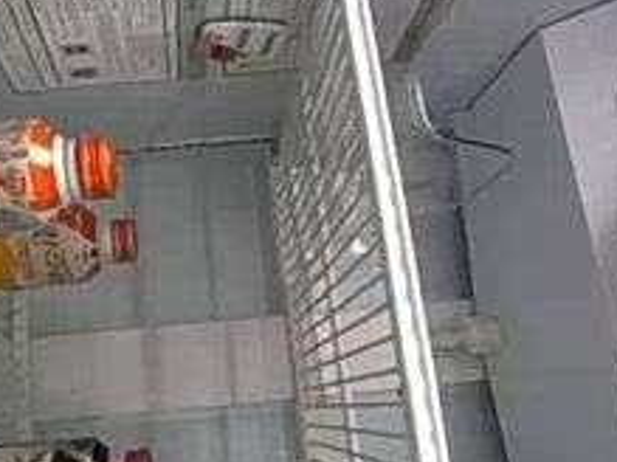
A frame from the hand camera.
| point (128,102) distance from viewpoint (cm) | 55 |
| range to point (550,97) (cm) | 53 |
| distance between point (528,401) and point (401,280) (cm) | 34 |
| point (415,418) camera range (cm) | 29 |
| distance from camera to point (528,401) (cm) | 58 |
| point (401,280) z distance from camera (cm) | 31 |
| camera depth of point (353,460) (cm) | 44 |
